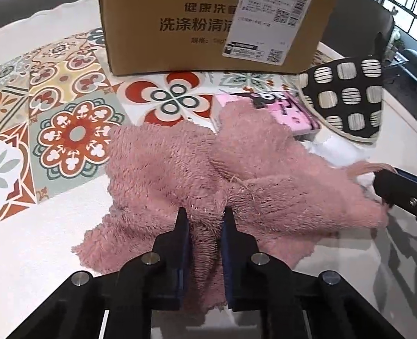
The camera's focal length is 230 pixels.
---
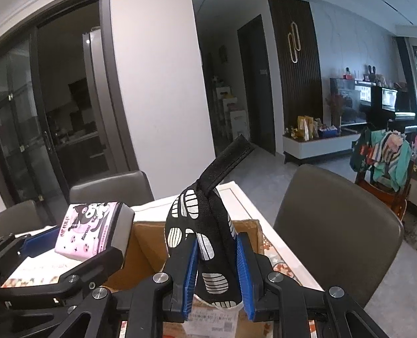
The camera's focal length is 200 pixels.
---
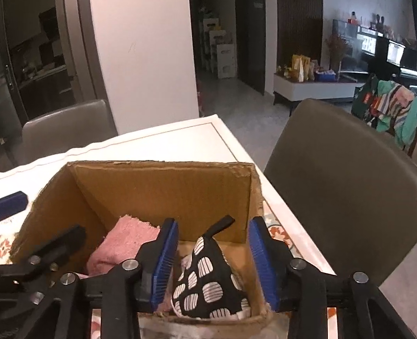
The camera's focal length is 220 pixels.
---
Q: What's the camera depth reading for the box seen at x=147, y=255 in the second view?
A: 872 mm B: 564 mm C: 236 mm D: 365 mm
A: D
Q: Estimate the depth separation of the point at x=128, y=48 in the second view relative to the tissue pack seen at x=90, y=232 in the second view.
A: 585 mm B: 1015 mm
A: B
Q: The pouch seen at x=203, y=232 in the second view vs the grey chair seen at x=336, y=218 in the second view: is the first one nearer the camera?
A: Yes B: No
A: A
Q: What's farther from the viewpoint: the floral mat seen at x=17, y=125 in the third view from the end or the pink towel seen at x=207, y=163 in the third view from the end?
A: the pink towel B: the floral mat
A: B
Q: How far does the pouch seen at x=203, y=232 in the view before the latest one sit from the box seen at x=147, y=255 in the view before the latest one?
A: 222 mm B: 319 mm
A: B
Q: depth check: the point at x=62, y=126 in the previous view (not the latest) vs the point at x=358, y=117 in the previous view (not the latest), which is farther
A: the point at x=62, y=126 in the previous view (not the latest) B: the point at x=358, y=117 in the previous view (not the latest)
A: A
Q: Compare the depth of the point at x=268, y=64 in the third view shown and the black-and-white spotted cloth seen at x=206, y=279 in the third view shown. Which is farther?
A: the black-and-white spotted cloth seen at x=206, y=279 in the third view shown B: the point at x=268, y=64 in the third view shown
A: B
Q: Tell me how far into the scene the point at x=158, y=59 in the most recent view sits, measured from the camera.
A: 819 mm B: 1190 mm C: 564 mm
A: B
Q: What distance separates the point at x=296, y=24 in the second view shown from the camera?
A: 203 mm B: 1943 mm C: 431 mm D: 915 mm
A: B
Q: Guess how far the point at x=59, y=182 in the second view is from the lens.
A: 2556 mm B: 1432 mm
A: B
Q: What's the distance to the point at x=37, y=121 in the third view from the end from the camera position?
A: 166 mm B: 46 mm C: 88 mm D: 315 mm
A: A
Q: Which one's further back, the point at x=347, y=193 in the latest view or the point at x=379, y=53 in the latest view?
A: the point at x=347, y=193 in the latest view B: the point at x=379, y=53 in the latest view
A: B
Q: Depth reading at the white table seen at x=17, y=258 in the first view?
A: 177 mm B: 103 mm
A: B
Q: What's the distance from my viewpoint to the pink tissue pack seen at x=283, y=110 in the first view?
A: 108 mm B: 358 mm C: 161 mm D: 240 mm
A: C
